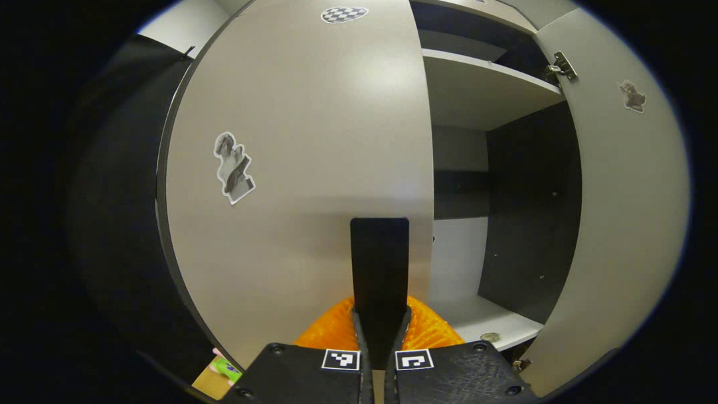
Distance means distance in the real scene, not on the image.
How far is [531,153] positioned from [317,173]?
13.22 inches

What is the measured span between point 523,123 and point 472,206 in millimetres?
233

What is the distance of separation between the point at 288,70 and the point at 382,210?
16.4 centimetres

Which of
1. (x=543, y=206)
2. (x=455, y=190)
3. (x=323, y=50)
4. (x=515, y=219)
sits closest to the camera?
(x=323, y=50)

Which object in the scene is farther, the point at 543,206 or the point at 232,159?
the point at 543,206

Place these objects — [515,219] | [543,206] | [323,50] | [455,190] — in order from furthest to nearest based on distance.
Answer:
1. [455,190]
2. [515,219]
3. [543,206]
4. [323,50]

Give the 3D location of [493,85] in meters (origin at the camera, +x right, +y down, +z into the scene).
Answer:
(0.170, -0.175, 0.195)

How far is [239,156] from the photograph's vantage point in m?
0.151

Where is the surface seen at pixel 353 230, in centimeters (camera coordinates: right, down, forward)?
(-0.3, 1.8, 12.1)

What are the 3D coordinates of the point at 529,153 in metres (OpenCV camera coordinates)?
(0.283, -0.096, 0.264)

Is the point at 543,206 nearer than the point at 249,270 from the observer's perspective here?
No

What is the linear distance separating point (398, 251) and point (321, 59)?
0.190 meters

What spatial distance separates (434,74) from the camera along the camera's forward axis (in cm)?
19.9

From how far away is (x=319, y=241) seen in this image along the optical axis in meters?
0.157

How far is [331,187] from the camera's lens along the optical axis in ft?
0.509

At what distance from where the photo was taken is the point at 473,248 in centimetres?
42.5

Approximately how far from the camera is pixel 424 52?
0.159m

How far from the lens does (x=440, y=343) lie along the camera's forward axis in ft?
0.246

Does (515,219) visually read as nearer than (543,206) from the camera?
No

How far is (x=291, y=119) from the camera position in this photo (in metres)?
0.151

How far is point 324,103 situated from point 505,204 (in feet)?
1.269

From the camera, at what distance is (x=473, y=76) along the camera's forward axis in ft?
0.613

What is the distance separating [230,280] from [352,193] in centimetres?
14.3
